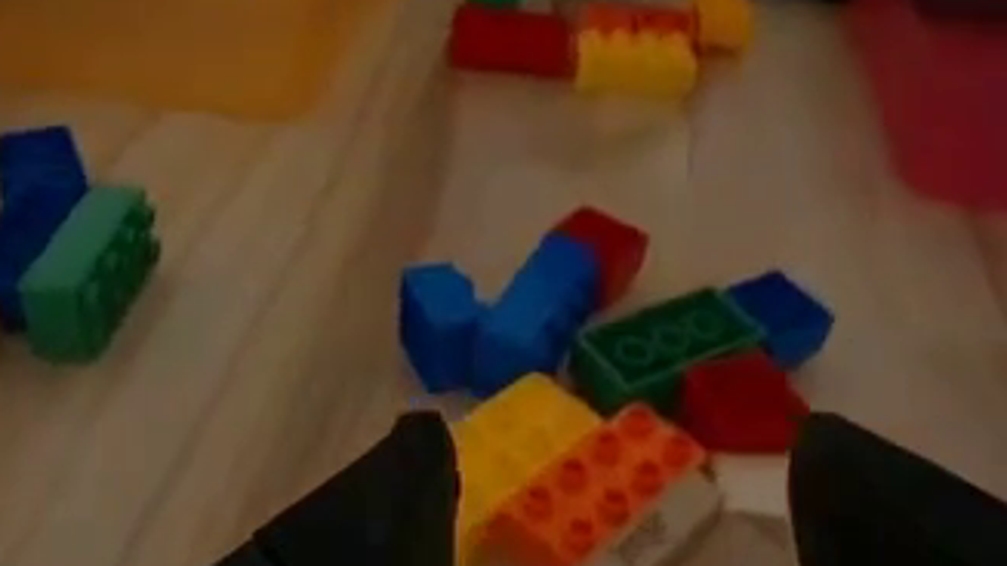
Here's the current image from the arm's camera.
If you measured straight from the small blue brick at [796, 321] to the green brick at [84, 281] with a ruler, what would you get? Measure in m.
0.249
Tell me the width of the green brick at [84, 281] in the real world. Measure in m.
0.034
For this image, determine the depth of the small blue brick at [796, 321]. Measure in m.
0.367
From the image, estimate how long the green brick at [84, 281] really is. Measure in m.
0.069
